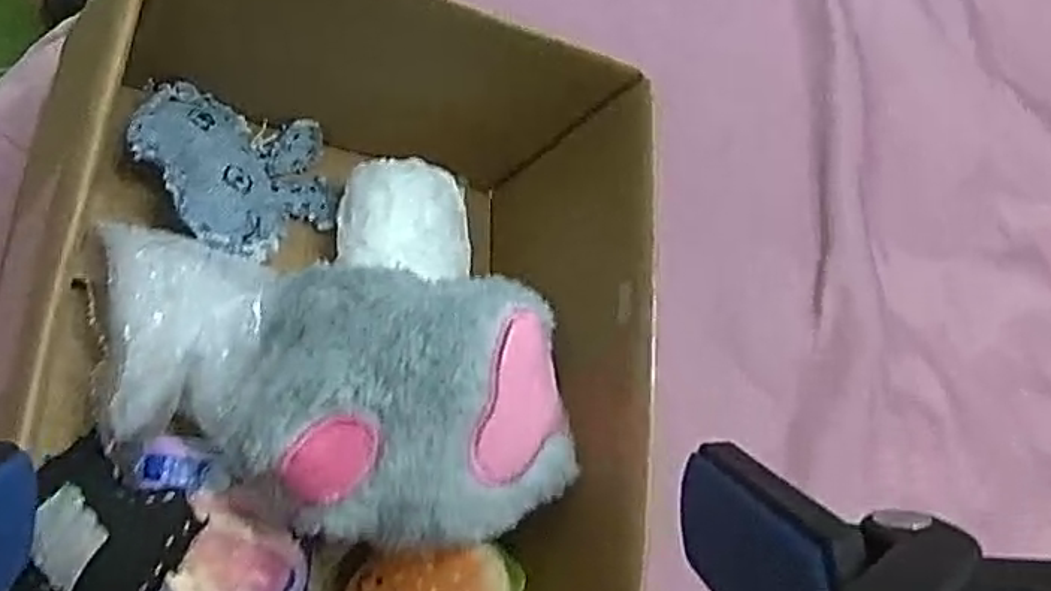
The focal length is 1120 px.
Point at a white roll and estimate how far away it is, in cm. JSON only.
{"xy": [405, 219], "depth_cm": 32.9}
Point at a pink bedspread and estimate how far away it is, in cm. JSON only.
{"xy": [899, 151], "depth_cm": 47.7}
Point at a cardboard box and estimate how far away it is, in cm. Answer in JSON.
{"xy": [583, 151], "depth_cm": 33.3}
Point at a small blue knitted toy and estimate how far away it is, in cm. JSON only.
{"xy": [223, 159], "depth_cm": 32.3}
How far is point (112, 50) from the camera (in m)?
0.25
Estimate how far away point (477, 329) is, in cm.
25.8
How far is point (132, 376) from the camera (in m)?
0.28
